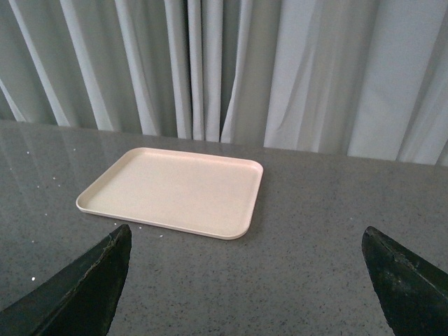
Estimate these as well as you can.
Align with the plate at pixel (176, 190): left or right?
Should be left.

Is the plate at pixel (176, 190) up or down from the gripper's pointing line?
Move down.

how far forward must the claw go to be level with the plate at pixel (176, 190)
About 0.365m.

